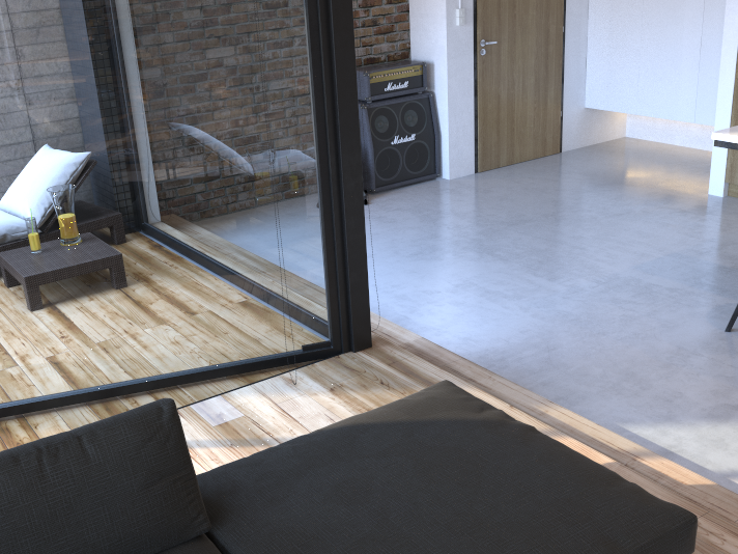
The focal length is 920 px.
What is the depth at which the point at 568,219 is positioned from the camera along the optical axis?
21.1 feet

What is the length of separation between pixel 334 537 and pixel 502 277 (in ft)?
11.1

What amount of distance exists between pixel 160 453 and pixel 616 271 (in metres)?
3.81

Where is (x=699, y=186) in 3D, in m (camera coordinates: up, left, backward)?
(0.67, -2.47, -7.02)

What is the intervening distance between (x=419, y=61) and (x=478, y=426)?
519 centimetres

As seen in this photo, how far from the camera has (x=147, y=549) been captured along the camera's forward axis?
2.17 m

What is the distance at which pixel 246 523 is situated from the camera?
2312mm

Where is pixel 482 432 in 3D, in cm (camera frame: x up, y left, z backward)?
(-45, -33, -265)

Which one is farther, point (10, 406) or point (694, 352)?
point (694, 352)

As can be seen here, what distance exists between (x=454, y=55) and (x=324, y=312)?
3881mm

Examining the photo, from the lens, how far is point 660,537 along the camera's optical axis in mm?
2221

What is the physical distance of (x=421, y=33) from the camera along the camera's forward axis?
7471 millimetres

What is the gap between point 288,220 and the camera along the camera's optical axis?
12.6 ft

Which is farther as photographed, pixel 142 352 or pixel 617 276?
pixel 617 276

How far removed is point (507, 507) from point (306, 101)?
2008 mm

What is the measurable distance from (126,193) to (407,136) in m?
4.06

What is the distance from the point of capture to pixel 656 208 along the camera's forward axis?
6560 mm

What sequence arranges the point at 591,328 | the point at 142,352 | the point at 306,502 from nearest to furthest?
the point at 306,502 → the point at 142,352 → the point at 591,328

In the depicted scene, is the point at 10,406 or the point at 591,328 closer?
the point at 10,406

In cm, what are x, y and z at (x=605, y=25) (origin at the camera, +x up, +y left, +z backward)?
(210, -198, -790)

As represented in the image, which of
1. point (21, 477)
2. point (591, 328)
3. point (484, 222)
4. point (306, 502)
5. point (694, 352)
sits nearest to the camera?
point (21, 477)

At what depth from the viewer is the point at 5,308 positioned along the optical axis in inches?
142

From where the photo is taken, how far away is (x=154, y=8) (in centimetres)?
343
